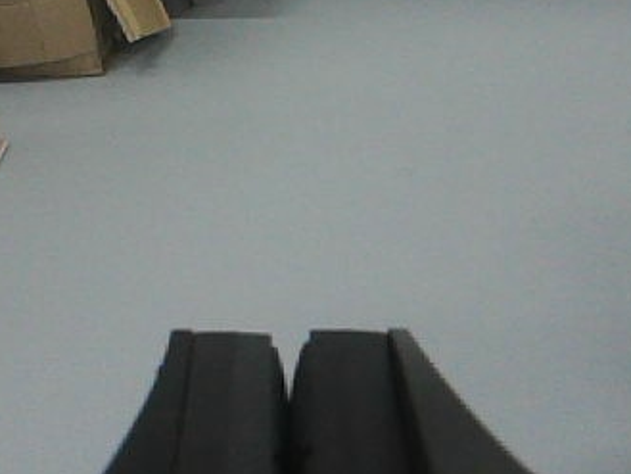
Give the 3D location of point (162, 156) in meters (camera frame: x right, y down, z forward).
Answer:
(-0.303, -0.159, 1.864)

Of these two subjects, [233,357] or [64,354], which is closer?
[233,357]

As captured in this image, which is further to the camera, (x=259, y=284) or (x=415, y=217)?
(x=415, y=217)

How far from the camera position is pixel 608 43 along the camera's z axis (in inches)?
88.98

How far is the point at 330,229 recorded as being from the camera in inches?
65.55

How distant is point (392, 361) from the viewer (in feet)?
0.412

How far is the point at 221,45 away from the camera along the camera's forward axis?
227.1 cm

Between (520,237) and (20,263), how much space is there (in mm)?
849

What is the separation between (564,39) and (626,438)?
124.4 centimetres

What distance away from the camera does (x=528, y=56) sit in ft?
7.242

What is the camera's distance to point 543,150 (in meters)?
1.876

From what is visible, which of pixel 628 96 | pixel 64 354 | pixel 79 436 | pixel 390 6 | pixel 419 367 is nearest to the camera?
pixel 419 367

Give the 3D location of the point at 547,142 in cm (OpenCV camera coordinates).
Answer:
(46.1, -18.8, 189.6)

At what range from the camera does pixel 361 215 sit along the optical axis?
1.701 meters

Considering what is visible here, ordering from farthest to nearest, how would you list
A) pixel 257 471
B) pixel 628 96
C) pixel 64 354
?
pixel 628 96 > pixel 64 354 > pixel 257 471

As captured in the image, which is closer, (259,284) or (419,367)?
(419,367)

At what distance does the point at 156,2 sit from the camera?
7.369 feet

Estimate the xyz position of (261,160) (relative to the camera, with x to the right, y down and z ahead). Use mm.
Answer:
(-105, -150, 1848)

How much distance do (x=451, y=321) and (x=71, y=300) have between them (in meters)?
0.596

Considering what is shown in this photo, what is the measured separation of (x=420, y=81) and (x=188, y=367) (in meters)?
2.042

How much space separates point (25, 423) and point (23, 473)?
0.086 m

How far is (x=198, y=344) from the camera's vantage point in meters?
0.132

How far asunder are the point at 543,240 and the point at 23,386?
870 mm
